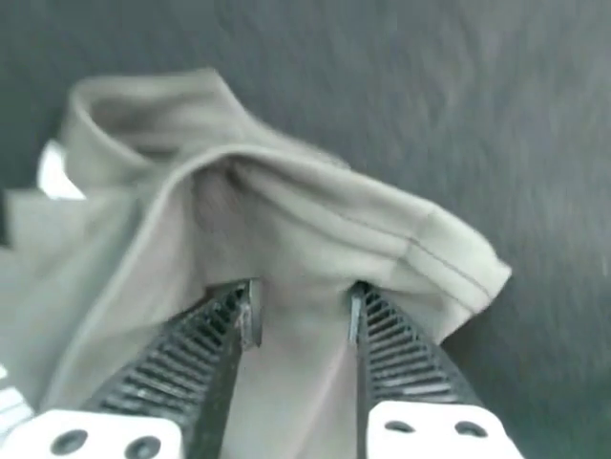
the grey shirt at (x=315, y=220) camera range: 14.5 cm
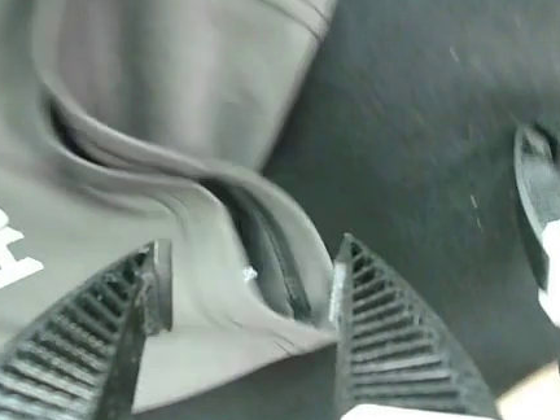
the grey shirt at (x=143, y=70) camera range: 24.4 cm
